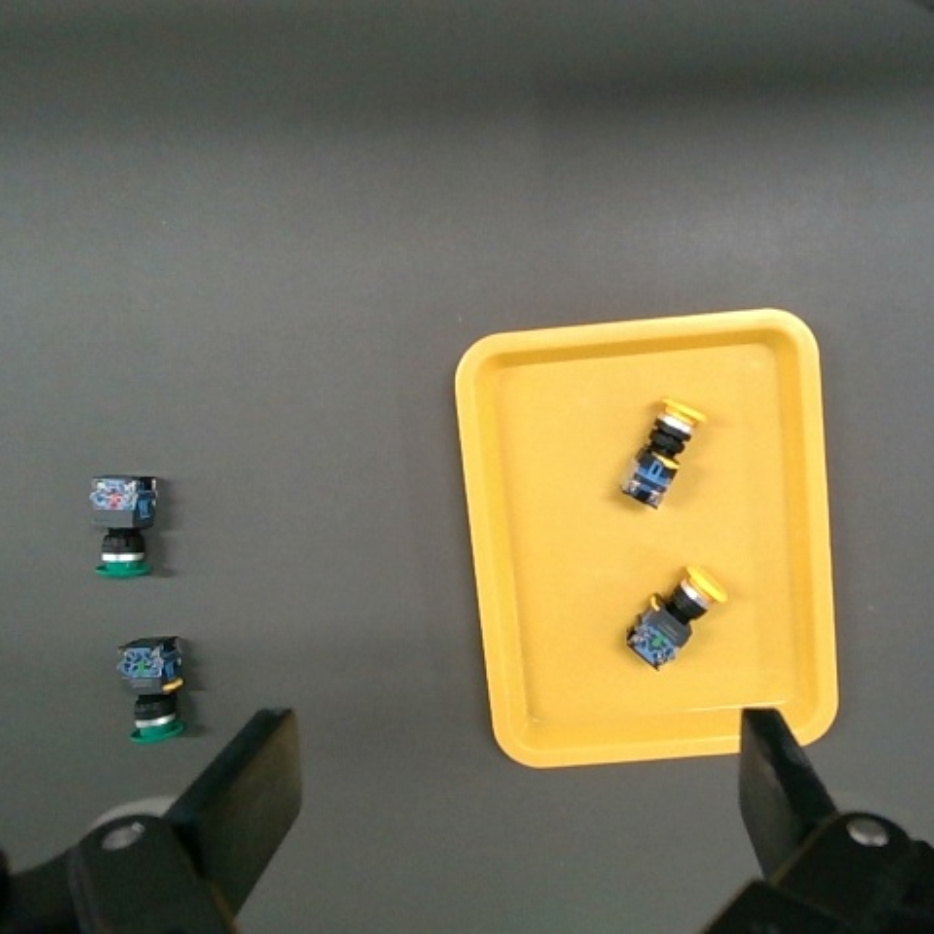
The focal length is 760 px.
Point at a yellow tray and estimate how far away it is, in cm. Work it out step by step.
Position in the image: (559, 407)
Opposite edges: (632, 321), (672, 755)
Size in pixels = √((672 - 632)² + (755 - 321)²) = 436 px
True size ≈ 33.3 cm
Distance = focal length × true size / size in pixels = 760 × 33.3 / 436 = 58.0 cm
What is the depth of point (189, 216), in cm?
57.6
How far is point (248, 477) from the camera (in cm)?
59.6
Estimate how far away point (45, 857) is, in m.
0.638
